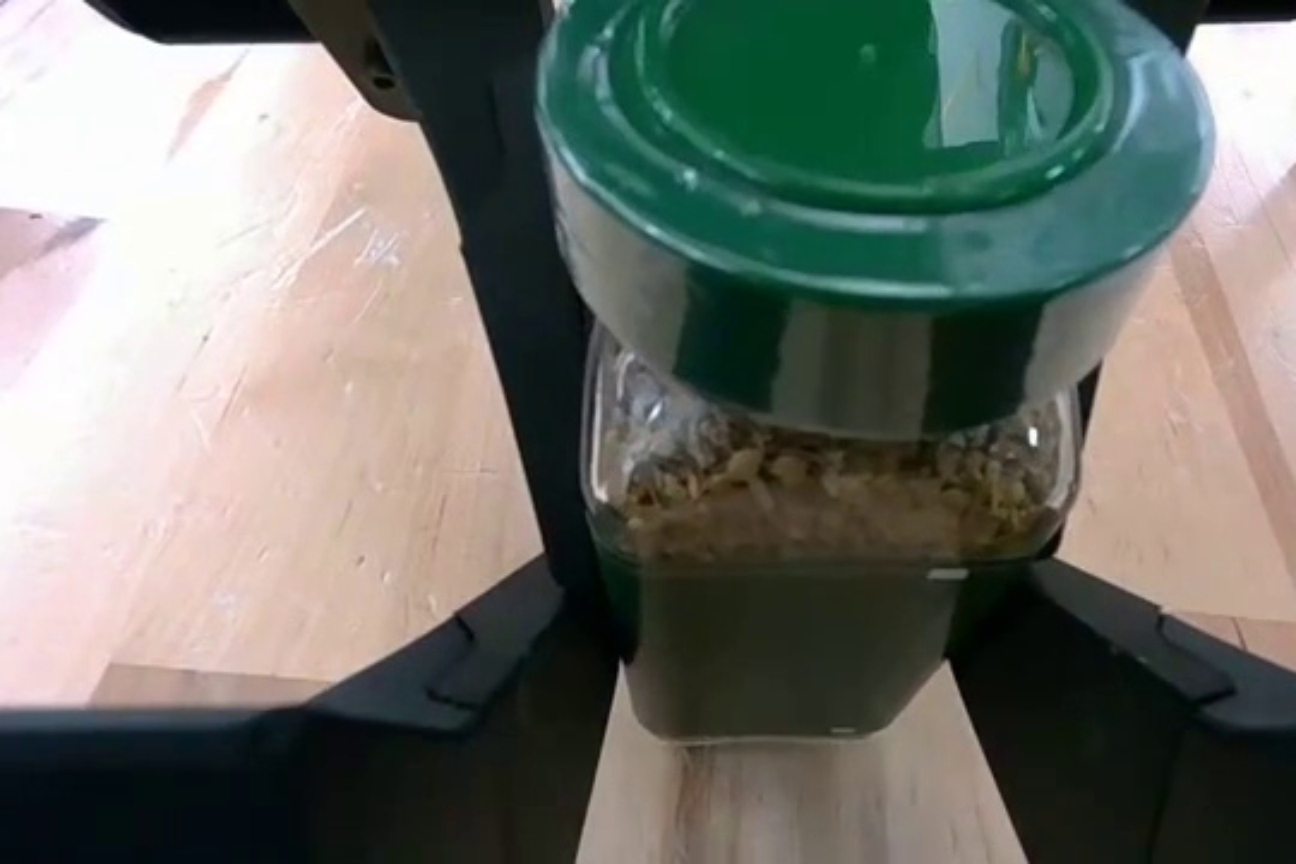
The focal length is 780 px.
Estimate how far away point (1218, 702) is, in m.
0.059
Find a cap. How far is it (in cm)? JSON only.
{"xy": [879, 169], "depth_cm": 5.0}
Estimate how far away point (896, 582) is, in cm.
7.0
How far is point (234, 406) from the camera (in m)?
0.155
